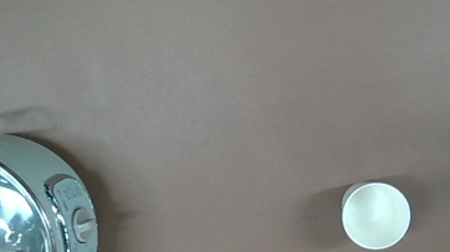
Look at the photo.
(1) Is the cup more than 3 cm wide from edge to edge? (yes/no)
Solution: yes
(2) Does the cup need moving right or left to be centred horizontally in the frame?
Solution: left
